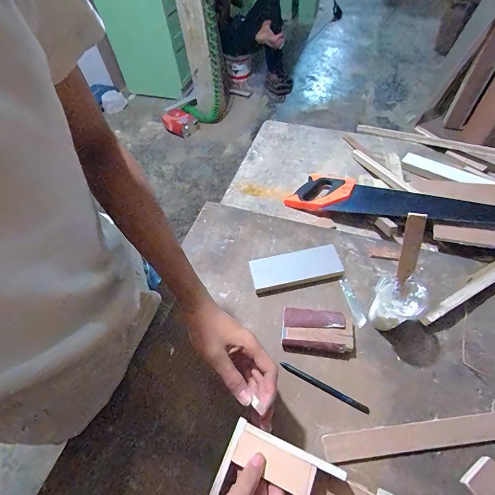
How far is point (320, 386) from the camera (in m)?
0.42
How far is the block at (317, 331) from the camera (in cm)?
46.9
